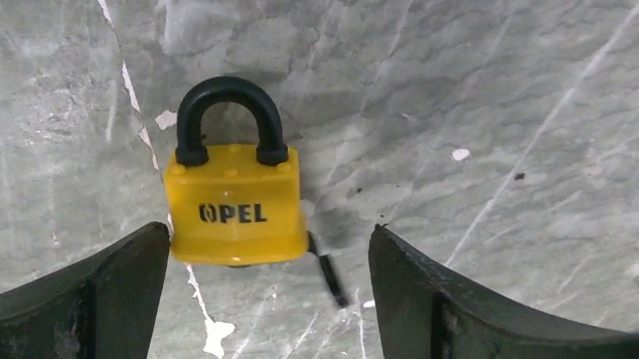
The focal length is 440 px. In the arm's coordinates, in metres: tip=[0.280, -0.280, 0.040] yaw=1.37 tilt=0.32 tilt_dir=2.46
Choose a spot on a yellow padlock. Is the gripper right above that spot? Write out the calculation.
Yellow padlock: pixel (234, 206)
Spot straight below the gripper: (267, 231)
Gap right in the image ≈ -0.010 m
Gap up in the image ≈ 0.011 m
Image right, in the arm's axes = (cos(yaw), sin(yaw)) = (cos(1.37), sin(1.37)) = (0.199, 0.980)
Image up, in the arm's axes = (-sin(yaw), cos(yaw)) = (-0.980, 0.199)
Move = gap right × image right + gap up × image up = -0.010 × (0.199, 0.980) + 0.011 × (-0.980, 0.199) = (-0.013, -0.008) m
New position = tip + move = (0.280, -0.280) + (-0.013, -0.008) = (0.267, -0.288) m
Length of the move = √((-0.013)² + (-0.008)²) = 0.015 m
Lined up (within 0.02 m)? 0.015 < 0.02, so yes
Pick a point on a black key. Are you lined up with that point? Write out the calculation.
Black key: pixel (327, 280)
Spot straight below the gripper: (267, 231)
Gap right in the image ≈ 0.032 m
Gap up in the image ≈ -0.060 m
Image right, in the arm's axes = (cos(yaw), sin(yaw)) = (cos(1.37), sin(1.37)) = (0.199, 0.980)
Image up, in the arm's axes = (-sin(yaw), cos(yaw)) = (-0.980, 0.199)
Move = gap right × image right + gap up × image up = 0.032 × (0.199, 0.980) + (-0.060) × (-0.980, 0.199) = (0.065, 0.019) m
New position = tip + move = (0.280, -0.280) + (0.065, 0.019) = (0.345, -0.261) m
Length of the move = √(0.065² + 0.019²) = 0.068 m
Lined up (within 0.02 m)? 0.068 ≥ 0.02, so no
